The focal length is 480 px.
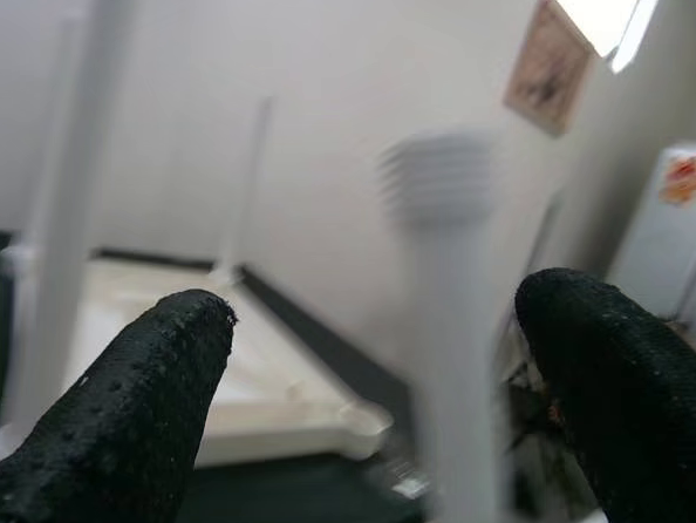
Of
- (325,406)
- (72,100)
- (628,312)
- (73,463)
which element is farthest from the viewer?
(325,406)

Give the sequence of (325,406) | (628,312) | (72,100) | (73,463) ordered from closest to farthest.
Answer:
(73,463), (628,312), (72,100), (325,406)

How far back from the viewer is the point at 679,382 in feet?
0.207

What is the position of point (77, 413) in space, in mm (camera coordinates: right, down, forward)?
(-34, 19, 59)

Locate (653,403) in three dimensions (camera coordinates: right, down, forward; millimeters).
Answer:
(41, 19, 64)

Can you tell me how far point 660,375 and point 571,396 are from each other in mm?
19

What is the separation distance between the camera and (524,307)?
0.099 meters

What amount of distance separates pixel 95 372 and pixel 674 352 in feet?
0.269

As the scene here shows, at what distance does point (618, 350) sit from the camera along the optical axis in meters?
0.071

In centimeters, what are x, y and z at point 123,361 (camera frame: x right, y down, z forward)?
(-3.2, 1.4, 6.8)

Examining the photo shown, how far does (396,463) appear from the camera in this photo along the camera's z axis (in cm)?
54.5

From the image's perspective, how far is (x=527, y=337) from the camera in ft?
0.321

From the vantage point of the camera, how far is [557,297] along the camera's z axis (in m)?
0.089

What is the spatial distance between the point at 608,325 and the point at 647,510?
1.03 inches

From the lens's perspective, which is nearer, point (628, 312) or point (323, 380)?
point (628, 312)

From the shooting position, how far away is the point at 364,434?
526 mm

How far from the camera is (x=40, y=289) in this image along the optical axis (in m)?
0.312

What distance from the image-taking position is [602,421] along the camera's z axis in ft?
0.238

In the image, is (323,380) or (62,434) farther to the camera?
(323,380)

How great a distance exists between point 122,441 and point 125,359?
13mm

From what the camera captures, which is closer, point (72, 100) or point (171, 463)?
point (171, 463)

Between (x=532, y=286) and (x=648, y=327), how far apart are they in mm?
27

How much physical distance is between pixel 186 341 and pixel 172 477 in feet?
0.067
